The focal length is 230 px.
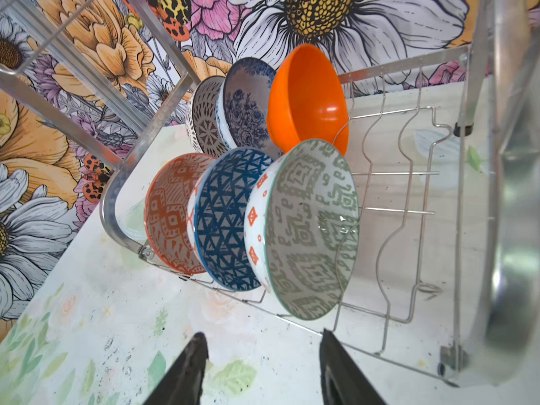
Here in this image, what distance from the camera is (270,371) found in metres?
0.219

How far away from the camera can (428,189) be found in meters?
0.246

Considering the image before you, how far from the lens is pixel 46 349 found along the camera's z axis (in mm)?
393

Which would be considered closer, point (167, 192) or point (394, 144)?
point (167, 192)

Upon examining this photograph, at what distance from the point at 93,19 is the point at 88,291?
52.5 cm

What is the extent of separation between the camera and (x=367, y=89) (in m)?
0.375

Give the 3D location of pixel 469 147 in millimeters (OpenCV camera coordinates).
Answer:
(211, -54, 251)

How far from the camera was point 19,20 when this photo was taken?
0.513 metres

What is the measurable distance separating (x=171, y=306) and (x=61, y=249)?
52.0 centimetres

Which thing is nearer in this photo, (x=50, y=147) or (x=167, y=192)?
(x=167, y=192)

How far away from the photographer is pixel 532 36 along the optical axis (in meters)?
0.109

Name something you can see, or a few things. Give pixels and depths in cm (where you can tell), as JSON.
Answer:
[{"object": "black-and-white lattice bowl", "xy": [206, 115], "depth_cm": 27.2}, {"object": "dark-blue triangle bowl", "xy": [225, 217], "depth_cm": 17.3}, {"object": "grey-green patterned bowl", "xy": [313, 228]}, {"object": "plain orange bowl", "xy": [306, 98], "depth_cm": 26.1}, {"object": "orange-white geometric bowl", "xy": [169, 210], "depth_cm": 25.3}, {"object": "blue floral bowl", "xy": [246, 105], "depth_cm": 30.3}]

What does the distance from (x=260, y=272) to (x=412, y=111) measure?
29.7cm

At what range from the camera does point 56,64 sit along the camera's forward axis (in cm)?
57.3

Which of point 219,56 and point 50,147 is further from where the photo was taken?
point 50,147

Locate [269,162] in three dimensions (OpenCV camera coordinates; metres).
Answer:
(-0.001, -0.034, 0.212)

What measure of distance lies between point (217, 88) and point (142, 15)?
110 mm

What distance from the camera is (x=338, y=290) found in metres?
0.187
